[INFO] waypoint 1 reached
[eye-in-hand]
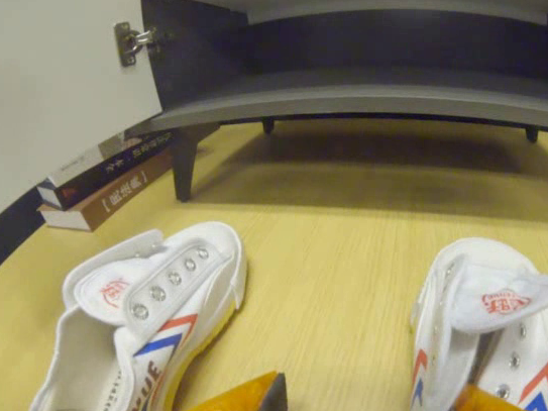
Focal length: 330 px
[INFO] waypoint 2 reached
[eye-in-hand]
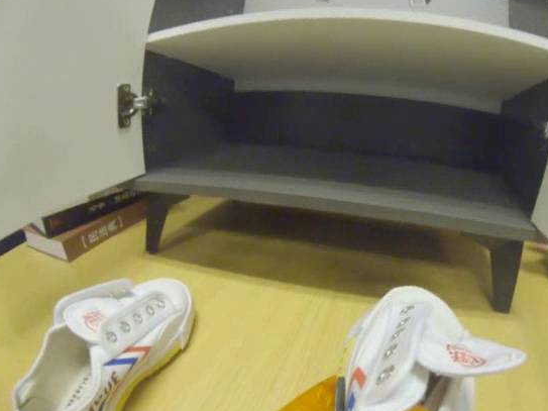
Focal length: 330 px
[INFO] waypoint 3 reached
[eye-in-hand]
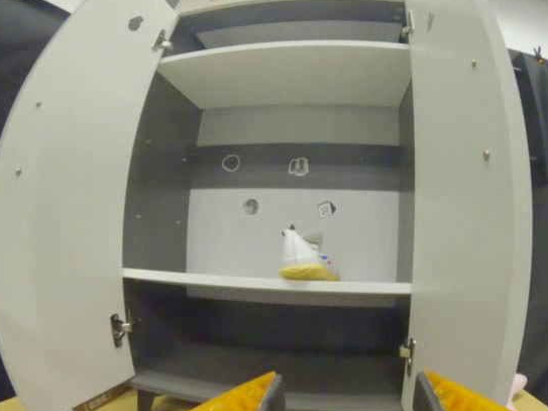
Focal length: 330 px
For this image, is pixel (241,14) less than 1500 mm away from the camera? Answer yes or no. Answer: Yes
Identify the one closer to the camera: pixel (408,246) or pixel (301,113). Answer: Pixel (408,246)
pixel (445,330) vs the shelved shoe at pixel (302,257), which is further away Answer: The shelved shoe at pixel (302,257)
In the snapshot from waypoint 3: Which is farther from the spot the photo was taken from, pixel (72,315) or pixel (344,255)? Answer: Pixel (344,255)
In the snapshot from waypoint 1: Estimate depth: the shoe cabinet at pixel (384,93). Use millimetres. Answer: 227 mm
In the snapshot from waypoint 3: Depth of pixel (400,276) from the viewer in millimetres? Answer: 606 mm
